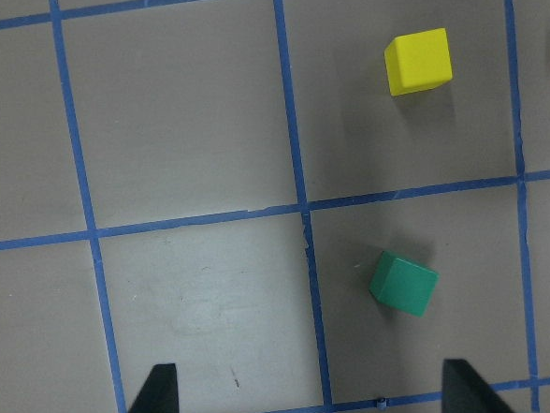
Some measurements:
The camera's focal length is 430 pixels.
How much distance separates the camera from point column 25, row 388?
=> 19.9 in
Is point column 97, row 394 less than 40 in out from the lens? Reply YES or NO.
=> YES
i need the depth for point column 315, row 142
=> 18.8 in
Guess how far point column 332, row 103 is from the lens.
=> 18.7 in
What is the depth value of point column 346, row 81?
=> 18.6 in
